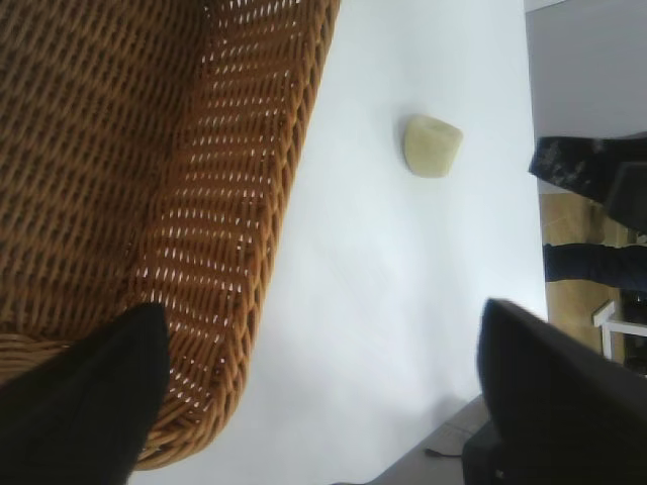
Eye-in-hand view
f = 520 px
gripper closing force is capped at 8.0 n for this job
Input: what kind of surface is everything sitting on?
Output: a plain white tabletop
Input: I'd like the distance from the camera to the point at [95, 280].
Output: About 268 mm
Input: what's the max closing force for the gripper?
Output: 8.0 n
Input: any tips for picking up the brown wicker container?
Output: grip it by its thick woven rim and keep it level as you lift.
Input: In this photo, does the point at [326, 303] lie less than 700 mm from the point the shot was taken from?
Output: Yes
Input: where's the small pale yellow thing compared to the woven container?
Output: the small pale yellow thing is on the white surface next to the woven container.
